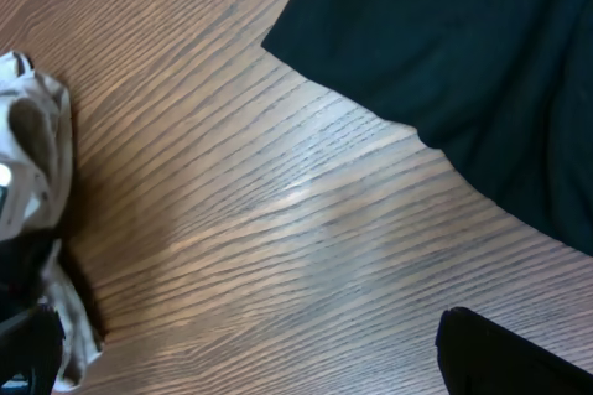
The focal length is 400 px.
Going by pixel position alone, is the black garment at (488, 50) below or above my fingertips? The black garment at (488, 50) appears above the fingertips in the picture.
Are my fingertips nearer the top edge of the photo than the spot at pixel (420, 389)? Yes.
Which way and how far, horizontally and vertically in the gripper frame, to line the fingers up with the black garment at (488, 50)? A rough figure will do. The gripper should go 12 cm to the right and 5 cm up.
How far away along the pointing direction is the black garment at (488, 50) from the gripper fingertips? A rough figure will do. Estimated 14 cm.
